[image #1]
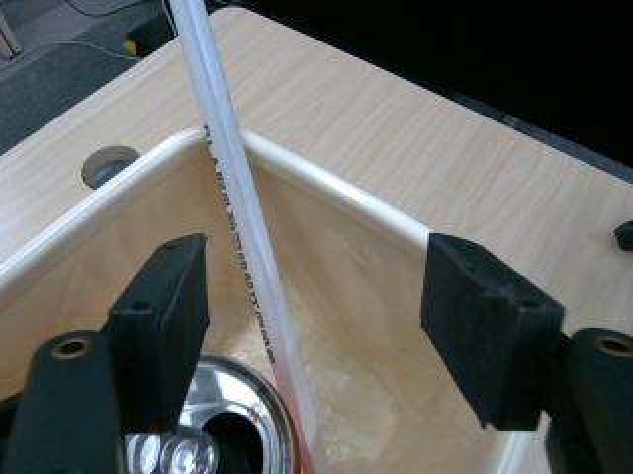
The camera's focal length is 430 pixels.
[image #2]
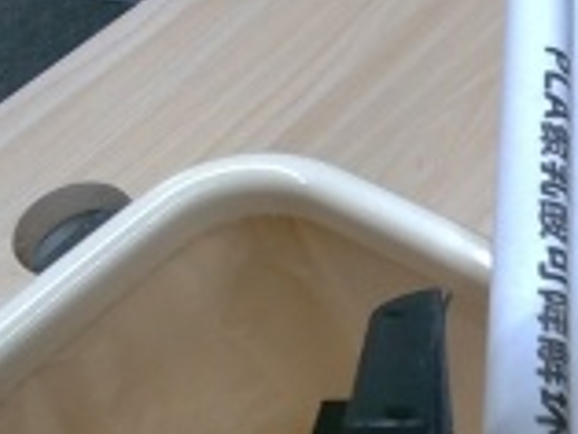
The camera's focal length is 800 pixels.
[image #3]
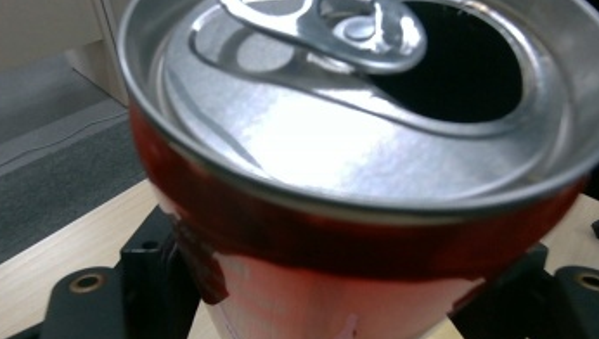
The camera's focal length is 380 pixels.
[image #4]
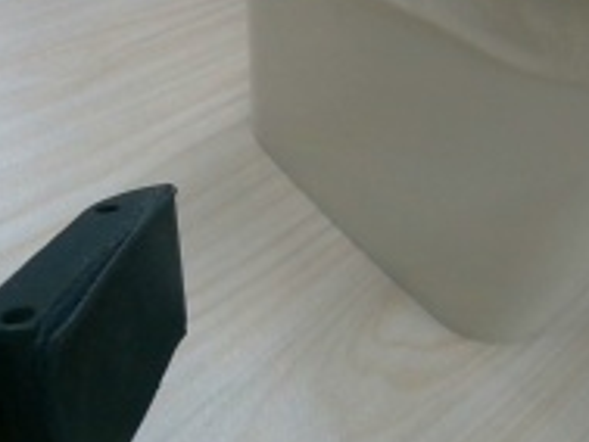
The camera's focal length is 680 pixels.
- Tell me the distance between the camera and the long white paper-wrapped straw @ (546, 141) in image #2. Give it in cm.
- 12.2 centimeters
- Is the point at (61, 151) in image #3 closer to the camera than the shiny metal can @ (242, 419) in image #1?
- No
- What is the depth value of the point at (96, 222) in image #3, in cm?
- 41.0 centimeters
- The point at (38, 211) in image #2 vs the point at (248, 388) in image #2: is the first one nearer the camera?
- No
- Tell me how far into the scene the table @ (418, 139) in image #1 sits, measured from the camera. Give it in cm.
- 38.9 centimeters
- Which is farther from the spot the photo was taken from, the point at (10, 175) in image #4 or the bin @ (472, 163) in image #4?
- The point at (10, 175) in image #4
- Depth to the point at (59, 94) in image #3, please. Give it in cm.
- 174.6 centimeters
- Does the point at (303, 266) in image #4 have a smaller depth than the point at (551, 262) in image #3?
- Yes
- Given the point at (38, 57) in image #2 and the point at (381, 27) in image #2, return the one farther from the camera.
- The point at (38, 57) in image #2
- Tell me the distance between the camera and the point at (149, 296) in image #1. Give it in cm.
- 7.1 centimeters
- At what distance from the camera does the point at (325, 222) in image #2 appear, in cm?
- 15.2 centimeters
